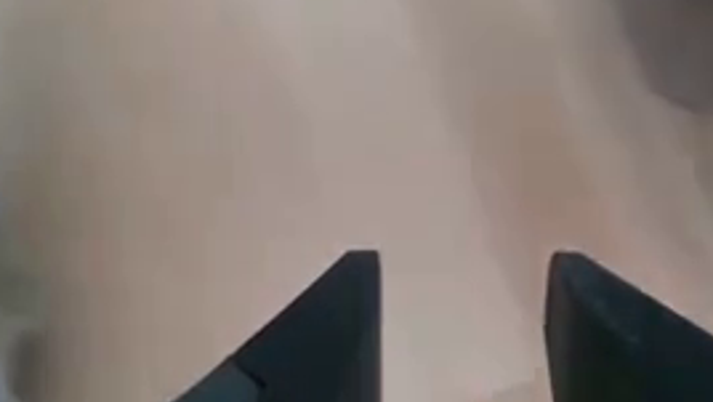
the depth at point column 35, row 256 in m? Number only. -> 0.357
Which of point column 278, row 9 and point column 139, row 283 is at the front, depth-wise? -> point column 139, row 283
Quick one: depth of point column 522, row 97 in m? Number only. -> 0.381
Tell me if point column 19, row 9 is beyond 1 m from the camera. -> Nope.
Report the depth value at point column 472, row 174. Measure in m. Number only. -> 0.365
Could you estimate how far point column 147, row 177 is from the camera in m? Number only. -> 0.371
